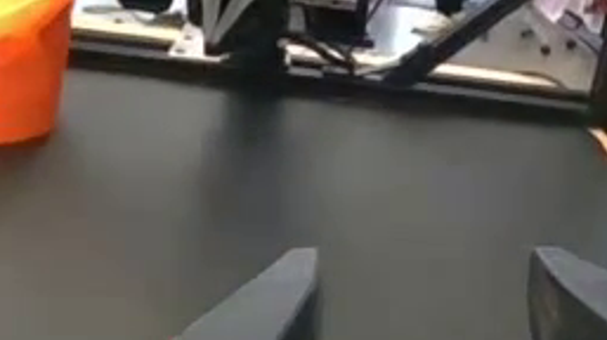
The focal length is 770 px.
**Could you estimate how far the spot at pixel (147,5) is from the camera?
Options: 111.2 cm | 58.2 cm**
58.2 cm

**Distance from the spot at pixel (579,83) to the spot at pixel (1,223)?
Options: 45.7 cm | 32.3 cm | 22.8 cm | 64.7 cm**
64.7 cm

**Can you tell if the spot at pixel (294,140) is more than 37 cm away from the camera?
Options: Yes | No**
Yes

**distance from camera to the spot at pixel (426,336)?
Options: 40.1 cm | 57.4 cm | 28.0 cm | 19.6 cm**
40.1 cm

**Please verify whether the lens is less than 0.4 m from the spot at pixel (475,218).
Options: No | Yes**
No

